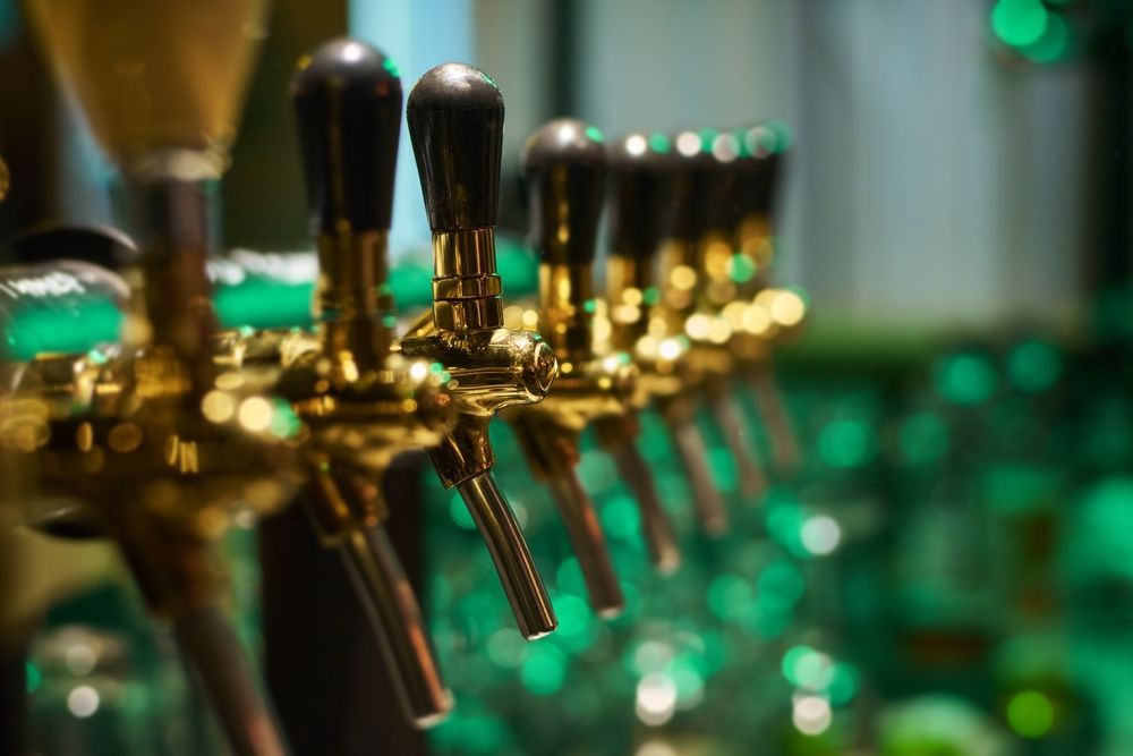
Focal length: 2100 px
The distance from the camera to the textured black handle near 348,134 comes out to 0.713 m.
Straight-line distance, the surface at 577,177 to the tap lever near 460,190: 0.140 m.
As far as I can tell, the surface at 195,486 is 0.702 m from the camera.
